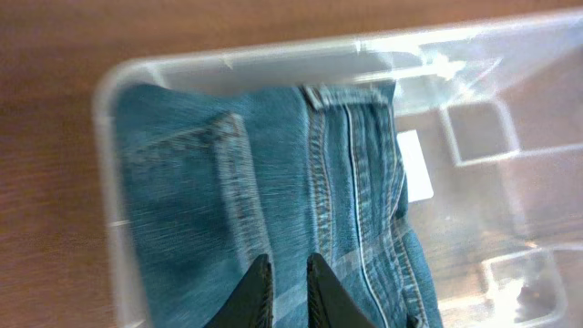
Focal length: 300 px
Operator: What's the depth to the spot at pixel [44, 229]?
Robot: Close to 27.4 centimeters.
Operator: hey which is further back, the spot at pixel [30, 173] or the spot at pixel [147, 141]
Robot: The more distant is the spot at pixel [30, 173].
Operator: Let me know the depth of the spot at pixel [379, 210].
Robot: 21.7 centimeters from the camera.
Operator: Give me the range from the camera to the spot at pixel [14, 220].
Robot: Depth: 27.2 centimeters.
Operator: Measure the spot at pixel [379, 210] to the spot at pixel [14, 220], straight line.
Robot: Estimated: 32.8 centimeters.
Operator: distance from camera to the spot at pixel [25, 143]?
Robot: Somewhere near 28.5 centimeters.
